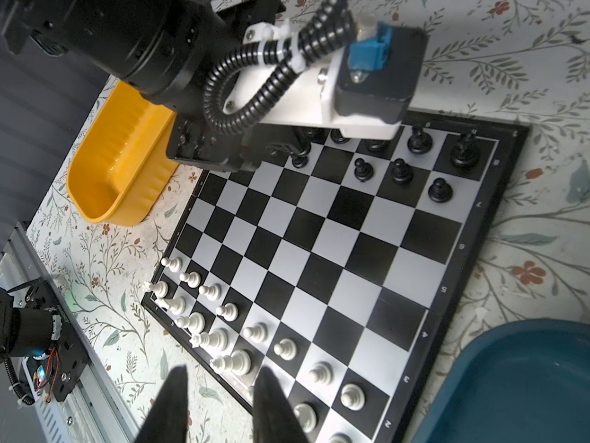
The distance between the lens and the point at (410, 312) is twenty-six centimetres.
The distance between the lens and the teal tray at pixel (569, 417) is twenty-three centimetres.
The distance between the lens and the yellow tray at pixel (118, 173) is forty-seven centimetres.
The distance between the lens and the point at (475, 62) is thirty-one centimetres.
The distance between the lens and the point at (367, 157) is thirty-one centimetres.
